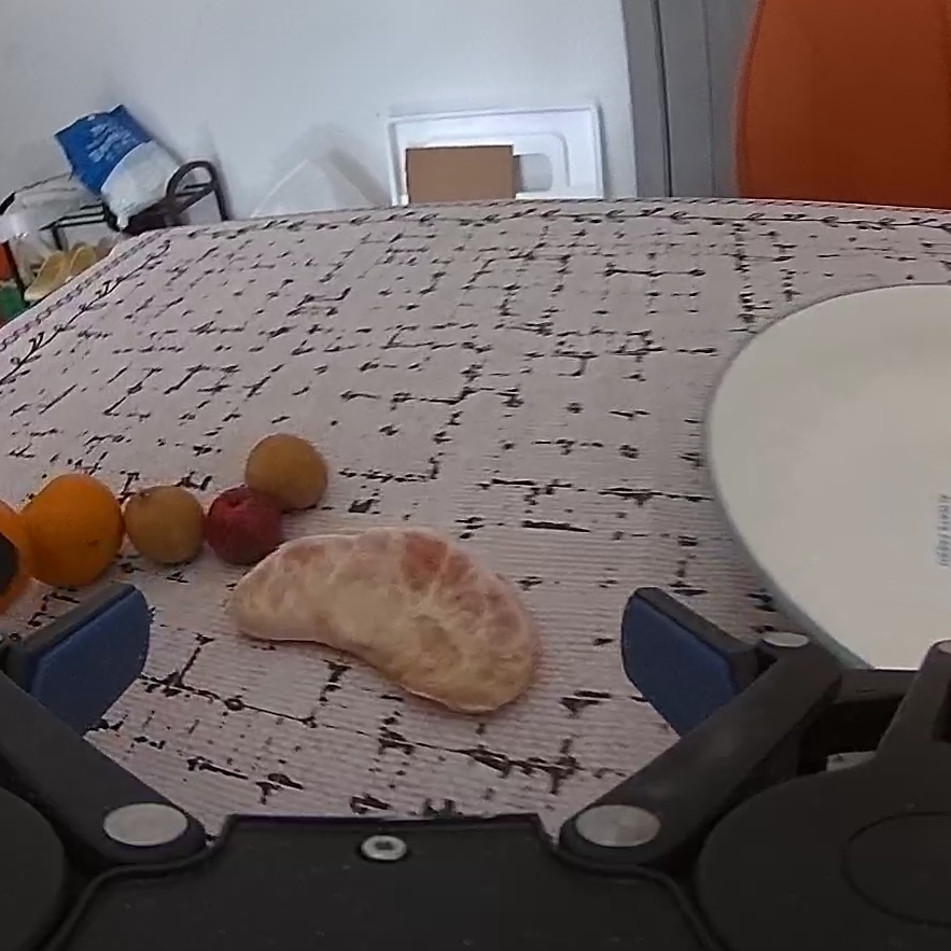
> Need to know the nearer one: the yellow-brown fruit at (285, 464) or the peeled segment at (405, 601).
The peeled segment is nearer.
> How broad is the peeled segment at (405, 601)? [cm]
roughly 4.0 cm
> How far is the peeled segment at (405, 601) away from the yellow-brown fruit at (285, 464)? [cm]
approx 7.5 cm
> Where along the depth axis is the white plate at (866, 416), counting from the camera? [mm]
234 mm from the camera.
